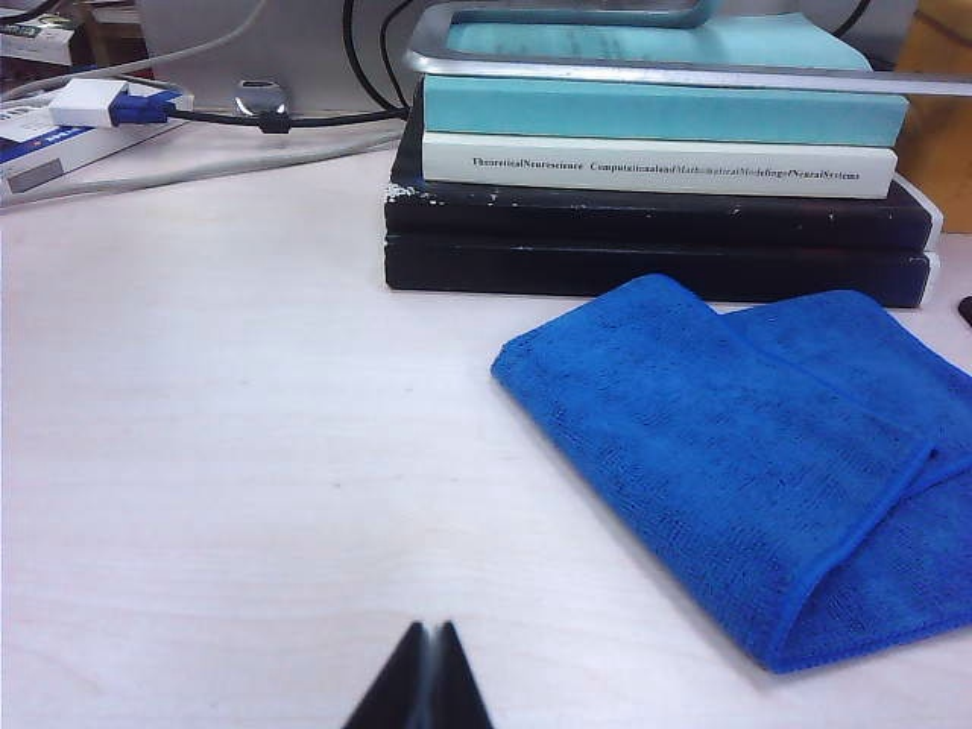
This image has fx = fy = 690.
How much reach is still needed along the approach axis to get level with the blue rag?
15.2cm.
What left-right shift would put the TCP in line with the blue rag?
Right 10.9cm.
